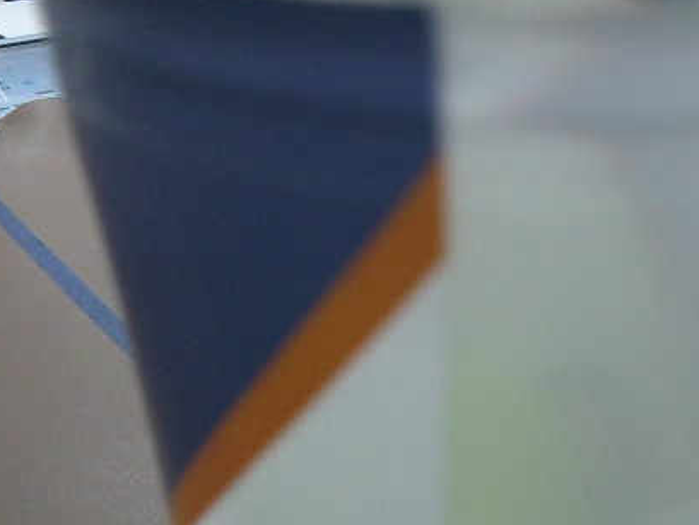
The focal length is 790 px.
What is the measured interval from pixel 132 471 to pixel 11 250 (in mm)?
170

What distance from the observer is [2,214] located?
43.7 cm

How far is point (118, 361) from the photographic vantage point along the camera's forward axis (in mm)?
338

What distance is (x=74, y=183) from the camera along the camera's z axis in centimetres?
47.2

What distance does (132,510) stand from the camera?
27.2 centimetres

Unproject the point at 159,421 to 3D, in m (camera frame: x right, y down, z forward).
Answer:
(-0.071, 0.060, 0.301)

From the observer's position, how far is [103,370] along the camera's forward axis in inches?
13.08

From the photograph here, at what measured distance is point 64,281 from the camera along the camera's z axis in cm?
38.7

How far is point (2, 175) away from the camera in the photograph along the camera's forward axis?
0.475m

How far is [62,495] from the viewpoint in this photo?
0.276 meters

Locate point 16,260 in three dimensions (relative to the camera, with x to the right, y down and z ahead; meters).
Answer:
(-0.162, -0.001, 0.399)

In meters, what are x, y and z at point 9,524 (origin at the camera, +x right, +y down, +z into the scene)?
(-0.111, 0.086, 0.265)

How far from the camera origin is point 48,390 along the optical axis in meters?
0.321
